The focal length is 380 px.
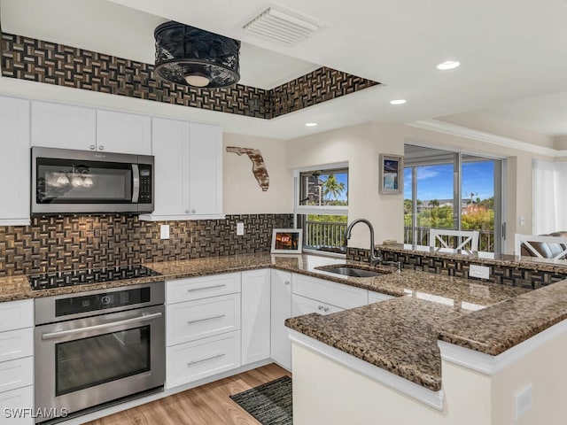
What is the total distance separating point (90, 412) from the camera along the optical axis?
8.02ft

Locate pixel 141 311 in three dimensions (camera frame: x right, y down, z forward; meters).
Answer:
(-0.97, 0.68, 2.60)

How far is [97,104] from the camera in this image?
2.70 metres

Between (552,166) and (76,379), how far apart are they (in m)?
6.97

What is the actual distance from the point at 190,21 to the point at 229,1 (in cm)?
24

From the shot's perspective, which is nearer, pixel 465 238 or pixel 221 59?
pixel 221 59

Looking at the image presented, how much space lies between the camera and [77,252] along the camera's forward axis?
294cm

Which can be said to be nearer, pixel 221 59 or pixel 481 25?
pixel 481 25

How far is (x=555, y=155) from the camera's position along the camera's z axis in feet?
20.3

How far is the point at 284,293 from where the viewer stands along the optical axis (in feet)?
10.2

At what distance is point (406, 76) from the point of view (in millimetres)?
2209

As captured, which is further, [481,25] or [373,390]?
[481,25]

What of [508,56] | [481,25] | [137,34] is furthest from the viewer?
[137,34]

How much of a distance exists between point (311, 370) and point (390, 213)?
230 centimetres

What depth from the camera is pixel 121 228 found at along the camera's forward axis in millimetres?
3133

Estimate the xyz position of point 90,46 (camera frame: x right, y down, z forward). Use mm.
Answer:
(-1232, -1062, 2428)

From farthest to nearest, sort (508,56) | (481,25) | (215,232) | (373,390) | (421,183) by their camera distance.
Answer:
(421,183) → (215,232) → (508,56) → (481,25) → (373,390)

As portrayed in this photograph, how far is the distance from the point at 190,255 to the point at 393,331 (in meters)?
2.48

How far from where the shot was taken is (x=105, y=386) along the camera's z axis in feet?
8.15

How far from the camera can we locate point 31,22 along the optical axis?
2111mm

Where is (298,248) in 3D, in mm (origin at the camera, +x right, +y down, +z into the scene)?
(153, 377, 3984)

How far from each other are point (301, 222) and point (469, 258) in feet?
6.57

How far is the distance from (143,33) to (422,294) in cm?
220
